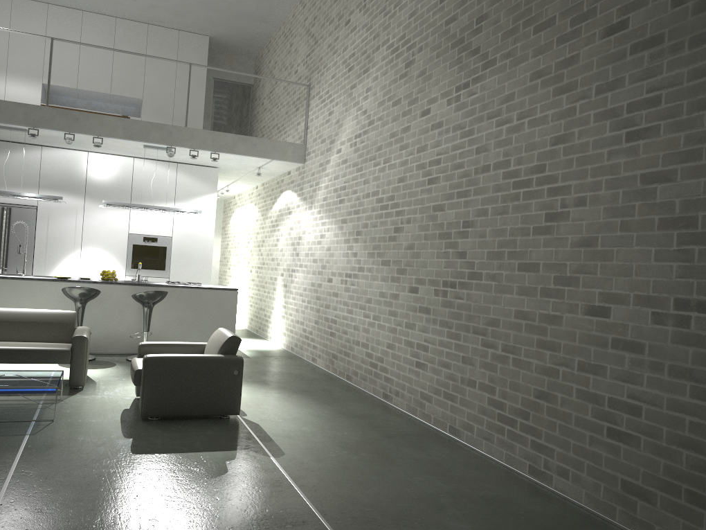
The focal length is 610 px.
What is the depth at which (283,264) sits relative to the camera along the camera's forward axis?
10511 millimetres

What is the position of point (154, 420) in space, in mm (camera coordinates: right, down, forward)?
(-1650, 1290, 5107)

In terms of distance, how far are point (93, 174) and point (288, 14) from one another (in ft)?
15.0

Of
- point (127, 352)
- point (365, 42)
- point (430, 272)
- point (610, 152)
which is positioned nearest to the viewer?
point (610, 152)

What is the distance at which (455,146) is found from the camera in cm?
547

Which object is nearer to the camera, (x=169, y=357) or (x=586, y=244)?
(x=586, y=244)

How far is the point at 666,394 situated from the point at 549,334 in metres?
0.98

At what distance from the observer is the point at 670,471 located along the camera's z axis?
3.23m

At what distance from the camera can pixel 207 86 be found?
13.5 metres

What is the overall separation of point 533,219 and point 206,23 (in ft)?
32.1

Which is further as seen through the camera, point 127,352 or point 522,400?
point 127,352

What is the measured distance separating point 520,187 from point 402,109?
2363 mm

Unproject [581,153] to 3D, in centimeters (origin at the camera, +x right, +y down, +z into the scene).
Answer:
(149, -73, 399)

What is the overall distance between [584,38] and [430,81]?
6.94 feet

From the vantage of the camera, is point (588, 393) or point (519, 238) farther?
point (519, 238)

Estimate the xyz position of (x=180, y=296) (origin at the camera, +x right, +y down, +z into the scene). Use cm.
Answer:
(-243, 45, 866)

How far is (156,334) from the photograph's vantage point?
28.0 ft

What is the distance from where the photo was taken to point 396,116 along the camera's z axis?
21.9 ft

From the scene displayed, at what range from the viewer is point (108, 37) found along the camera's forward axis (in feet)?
39.3

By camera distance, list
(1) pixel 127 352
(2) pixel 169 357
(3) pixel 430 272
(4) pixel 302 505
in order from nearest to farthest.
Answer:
(4) pixel 302 505 < (2) pixel 169 357 < (3) pixel 430 272 < (1) pixel 127 352

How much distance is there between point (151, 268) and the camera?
1031cm

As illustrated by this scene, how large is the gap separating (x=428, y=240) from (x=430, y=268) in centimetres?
28

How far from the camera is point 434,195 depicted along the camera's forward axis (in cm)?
578
